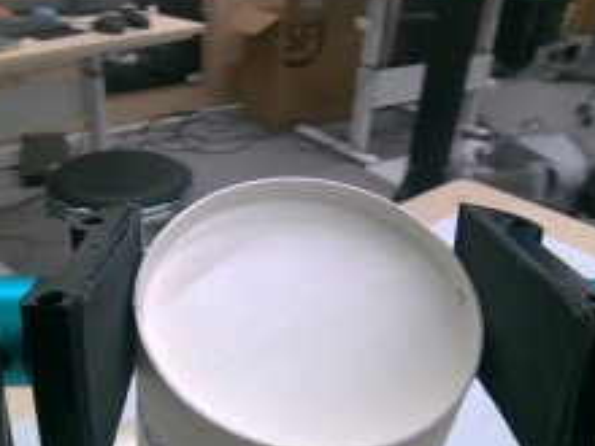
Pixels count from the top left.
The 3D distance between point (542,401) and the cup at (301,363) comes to 0.03 m.
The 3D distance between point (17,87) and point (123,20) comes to 0.44 m.
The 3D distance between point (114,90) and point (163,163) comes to 1.50 m.
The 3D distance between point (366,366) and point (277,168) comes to 2.32 m.
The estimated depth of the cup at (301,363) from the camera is 0.09 m.
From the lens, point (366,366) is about 0.09 m away.
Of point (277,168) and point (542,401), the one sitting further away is point (277,168).
